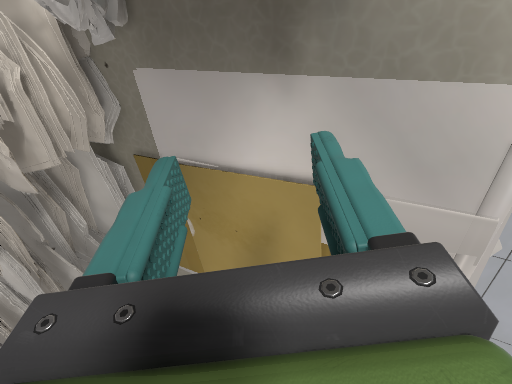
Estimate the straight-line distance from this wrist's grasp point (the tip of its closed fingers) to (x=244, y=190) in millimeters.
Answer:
110

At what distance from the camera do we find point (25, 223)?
13.32 inches

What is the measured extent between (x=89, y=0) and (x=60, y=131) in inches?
5.10

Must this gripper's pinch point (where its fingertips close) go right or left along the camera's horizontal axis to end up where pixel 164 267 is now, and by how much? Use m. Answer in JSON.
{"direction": "left", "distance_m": 0.030}

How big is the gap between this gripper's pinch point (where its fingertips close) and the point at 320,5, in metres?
0.096

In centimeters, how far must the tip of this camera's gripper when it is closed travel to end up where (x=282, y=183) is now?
8.8

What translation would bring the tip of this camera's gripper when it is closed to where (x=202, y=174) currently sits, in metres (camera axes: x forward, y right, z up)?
(0.124, -0.045, 0.004)

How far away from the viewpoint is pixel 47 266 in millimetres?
361

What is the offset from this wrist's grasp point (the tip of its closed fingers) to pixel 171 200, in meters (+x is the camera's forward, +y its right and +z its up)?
(-0.023, -0.032, -0.016)

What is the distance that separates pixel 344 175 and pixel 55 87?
260mm

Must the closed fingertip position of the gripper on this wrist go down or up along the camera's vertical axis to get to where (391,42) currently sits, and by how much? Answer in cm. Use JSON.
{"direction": "up", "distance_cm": 6.5}

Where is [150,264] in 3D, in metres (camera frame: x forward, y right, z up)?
(0.103, -0.036, -0.025)

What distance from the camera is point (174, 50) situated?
220 millimetres

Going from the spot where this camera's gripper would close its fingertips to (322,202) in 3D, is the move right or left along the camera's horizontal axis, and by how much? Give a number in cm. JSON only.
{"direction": "right", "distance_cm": 3.4}

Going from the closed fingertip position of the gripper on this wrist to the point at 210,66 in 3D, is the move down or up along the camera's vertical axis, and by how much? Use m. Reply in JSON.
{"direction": "up", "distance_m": 0.077}

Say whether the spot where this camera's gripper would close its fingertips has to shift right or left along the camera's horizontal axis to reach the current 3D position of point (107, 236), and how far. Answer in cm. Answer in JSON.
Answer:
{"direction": "left", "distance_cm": 4.6}

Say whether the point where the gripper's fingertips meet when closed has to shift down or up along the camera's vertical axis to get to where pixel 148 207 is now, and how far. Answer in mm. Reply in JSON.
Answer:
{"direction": "down", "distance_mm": 18}

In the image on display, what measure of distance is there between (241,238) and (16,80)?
229 mm

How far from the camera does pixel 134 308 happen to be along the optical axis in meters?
0.064

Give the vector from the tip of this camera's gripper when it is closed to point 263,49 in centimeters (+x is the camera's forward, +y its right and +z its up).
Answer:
(3.5, 0.9, 7.7)
